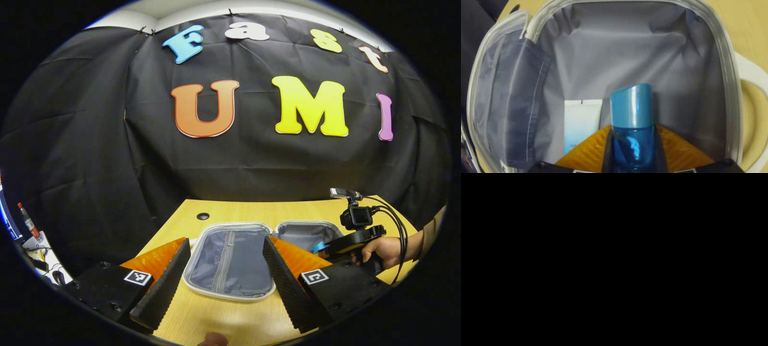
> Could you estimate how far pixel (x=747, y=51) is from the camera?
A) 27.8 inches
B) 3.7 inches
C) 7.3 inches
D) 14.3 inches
C) 7.3 inches
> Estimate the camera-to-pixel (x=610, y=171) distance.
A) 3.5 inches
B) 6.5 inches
A) 3.5 inches
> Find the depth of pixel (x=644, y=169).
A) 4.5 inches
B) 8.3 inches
A) 4.5 inches
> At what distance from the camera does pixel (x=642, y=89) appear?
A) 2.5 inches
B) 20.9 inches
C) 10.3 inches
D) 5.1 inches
D) 5.1 inches
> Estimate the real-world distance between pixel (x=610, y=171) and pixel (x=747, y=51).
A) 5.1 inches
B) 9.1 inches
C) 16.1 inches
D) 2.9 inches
B) 9.1 inches
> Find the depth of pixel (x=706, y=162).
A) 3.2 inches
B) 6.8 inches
A) 3.2 inches
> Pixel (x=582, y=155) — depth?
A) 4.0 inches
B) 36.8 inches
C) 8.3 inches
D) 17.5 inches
A) 4.0 inches
